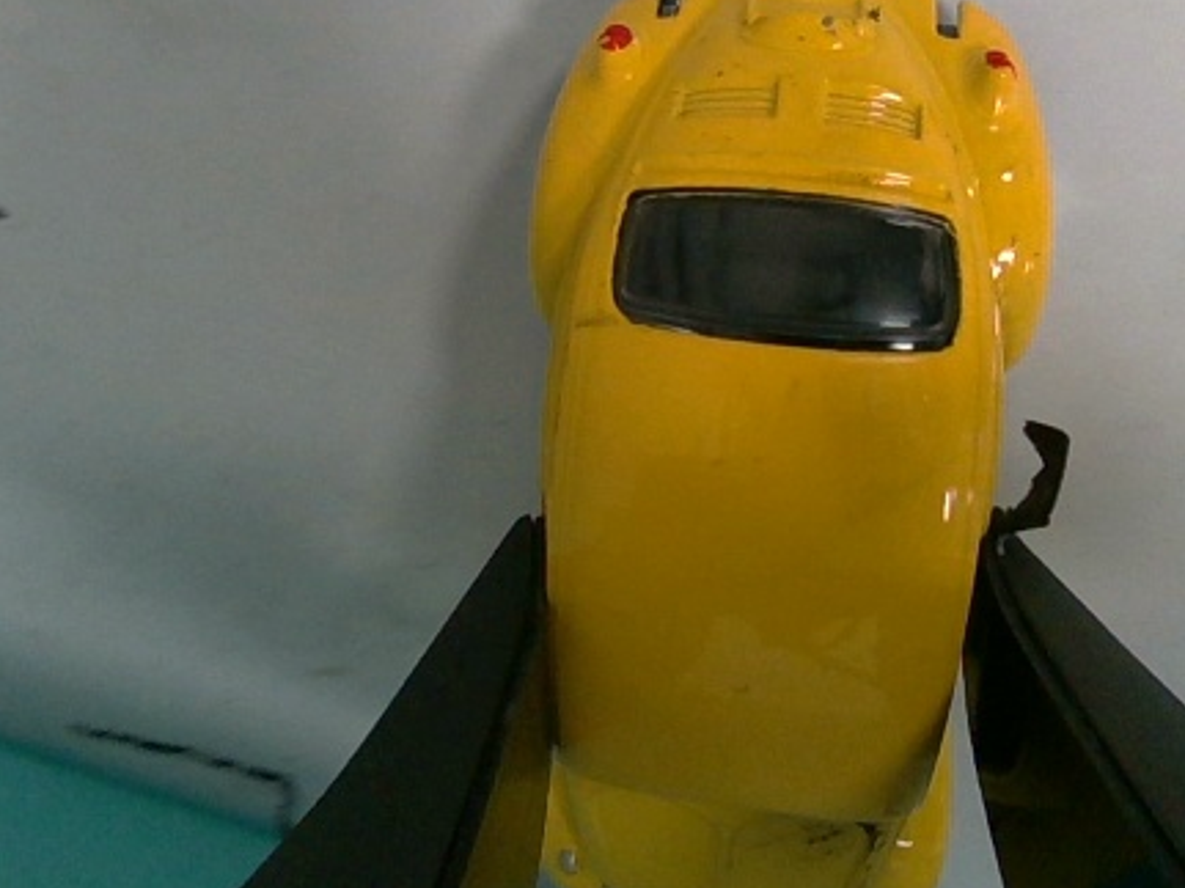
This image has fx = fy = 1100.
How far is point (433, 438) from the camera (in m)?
0.13
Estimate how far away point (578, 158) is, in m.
0.09
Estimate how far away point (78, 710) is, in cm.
15.5
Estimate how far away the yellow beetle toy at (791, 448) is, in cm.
8.2
